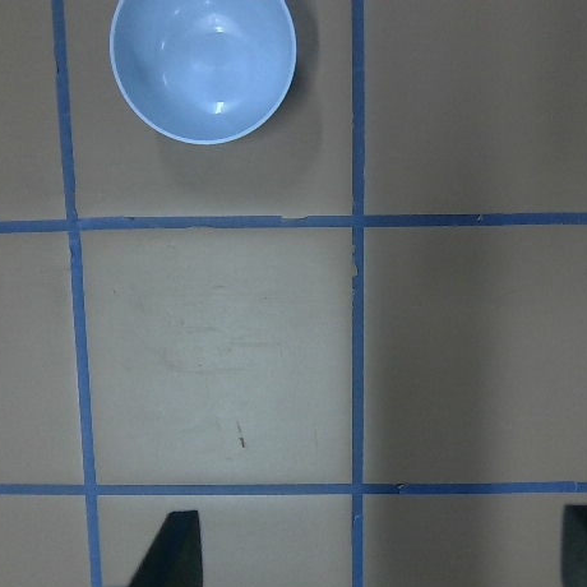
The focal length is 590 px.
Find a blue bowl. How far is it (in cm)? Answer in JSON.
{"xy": [202, 66], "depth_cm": 47.4}
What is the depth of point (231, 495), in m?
0.538
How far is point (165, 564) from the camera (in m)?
0.119
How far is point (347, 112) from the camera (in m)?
0.487
